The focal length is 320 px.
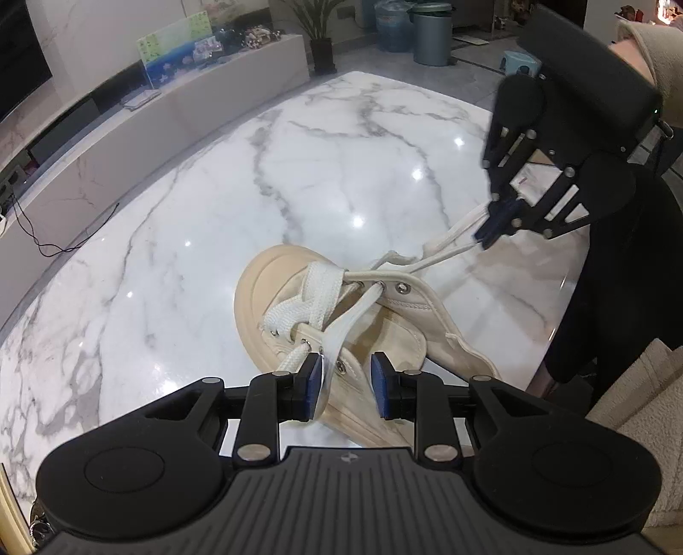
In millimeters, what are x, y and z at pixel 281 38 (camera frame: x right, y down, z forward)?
(-345, -1282, 1278)

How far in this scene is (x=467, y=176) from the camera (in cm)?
38.1

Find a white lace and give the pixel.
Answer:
[444, 252]

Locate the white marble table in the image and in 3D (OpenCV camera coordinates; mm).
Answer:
(192, 205), at (-216, -109, 399)

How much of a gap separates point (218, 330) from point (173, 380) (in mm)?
68

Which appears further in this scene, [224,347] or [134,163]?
[134,163]

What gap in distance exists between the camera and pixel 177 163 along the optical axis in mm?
1218

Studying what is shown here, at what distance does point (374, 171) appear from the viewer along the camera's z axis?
1.302 ft

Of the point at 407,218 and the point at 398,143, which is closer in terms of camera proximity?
the point at 407,218

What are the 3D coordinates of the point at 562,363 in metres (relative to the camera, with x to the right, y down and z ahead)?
(0.307, 0.113, 0.370)

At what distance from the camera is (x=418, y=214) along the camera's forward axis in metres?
0.350

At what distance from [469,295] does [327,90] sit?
0.515m

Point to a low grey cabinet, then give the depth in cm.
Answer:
(128, 128), 98.9 cm

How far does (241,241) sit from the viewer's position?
0.350 meters

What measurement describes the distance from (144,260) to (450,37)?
2.096m

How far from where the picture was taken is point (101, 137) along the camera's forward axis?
3.003 ft

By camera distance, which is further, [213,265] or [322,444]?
[213,265]

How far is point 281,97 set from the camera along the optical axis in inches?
57.33

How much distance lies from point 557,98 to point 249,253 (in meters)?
0.323

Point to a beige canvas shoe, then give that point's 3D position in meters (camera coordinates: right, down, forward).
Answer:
[278, 273], at (-0.054, -0.008, 0.243)

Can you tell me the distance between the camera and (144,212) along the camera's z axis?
40.8cm
